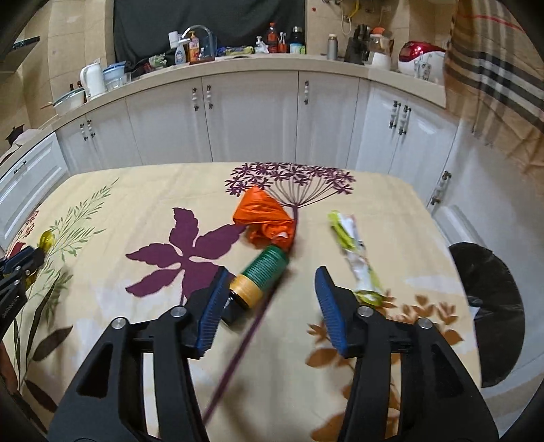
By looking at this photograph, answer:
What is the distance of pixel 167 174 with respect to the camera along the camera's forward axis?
289 millimetres

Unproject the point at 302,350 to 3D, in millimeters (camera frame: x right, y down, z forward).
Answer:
(20, 88, 119)

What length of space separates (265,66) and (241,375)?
96.3cm

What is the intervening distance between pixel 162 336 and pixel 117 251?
17.4 cm

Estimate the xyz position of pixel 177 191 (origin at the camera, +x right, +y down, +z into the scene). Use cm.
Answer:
(-12.6, -3.6, 25.5)

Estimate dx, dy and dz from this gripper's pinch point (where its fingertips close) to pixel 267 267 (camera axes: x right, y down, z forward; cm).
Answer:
(-0.5, -0.2, 1.9)

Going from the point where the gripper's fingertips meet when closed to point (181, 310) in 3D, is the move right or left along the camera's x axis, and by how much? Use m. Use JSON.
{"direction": "left", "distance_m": 0.039}

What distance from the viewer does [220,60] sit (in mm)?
696

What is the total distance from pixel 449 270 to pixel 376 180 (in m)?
0.162

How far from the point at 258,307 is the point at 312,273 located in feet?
0.172

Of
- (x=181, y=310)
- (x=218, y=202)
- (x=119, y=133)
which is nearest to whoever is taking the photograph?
(x=181, y=310)

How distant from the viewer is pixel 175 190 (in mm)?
256

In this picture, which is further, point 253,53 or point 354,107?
point 253,53

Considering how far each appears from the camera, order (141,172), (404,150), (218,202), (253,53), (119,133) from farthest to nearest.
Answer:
(253,53) → (119,133) → (404,150) → (141,172) → (218,202)

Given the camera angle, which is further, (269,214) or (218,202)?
(218,202)

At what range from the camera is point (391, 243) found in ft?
0.600

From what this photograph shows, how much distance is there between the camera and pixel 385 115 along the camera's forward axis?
2.314 ft

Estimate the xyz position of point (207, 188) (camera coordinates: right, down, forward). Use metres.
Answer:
(-0.084, -0.039, 0.257)

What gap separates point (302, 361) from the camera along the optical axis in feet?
0.373

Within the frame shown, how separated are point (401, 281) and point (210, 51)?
1.485m

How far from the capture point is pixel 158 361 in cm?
4.9

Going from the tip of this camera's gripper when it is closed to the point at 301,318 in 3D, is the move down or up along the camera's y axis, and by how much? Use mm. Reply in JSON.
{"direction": "down", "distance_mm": 35}

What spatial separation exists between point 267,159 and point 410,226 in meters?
0.938

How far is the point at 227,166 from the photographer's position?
0.294 meters

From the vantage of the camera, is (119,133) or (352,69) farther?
(119,133)

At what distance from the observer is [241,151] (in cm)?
101.7

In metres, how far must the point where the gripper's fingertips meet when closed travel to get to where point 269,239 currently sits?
0.044
